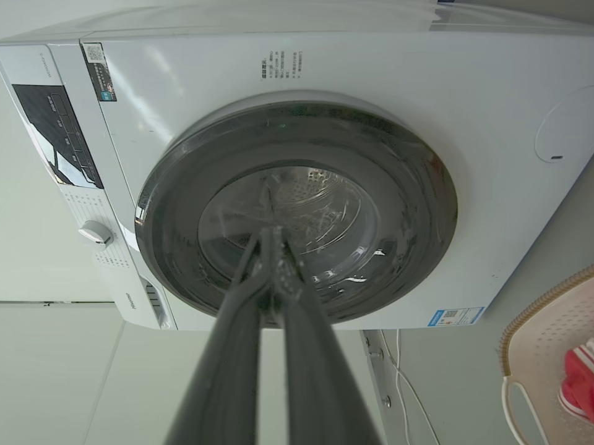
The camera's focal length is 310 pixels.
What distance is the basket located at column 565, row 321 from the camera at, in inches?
17.4 in.
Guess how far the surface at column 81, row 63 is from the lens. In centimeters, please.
32.5 cm.
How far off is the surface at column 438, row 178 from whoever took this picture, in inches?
16.7 in.
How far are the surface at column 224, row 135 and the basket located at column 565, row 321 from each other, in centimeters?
52.2 cm.
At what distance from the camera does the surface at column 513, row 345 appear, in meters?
0.490 m.
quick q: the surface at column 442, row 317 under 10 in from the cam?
No.
